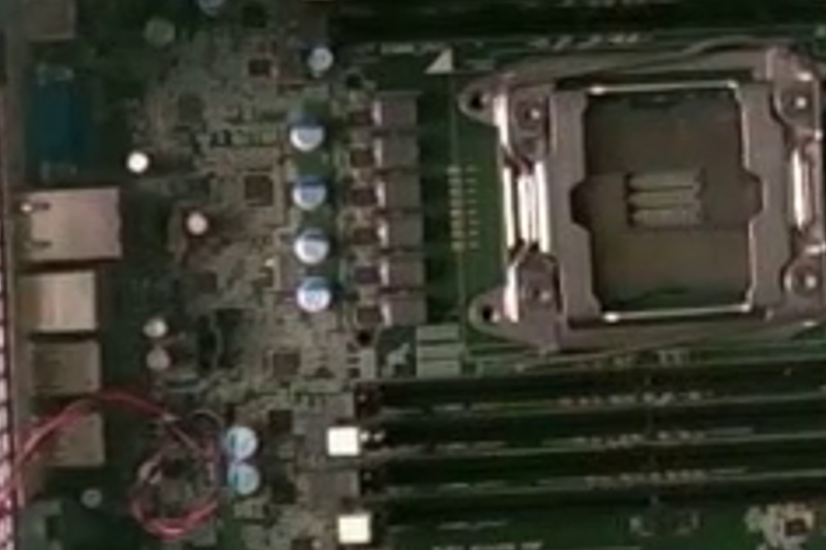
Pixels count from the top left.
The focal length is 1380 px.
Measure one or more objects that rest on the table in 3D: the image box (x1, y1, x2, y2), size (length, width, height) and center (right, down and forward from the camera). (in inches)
blue plastic part: [24, 70, 91, 175]; [1.0, 0.5, 1.2]; [-3.6, -1.6, 14.1] in

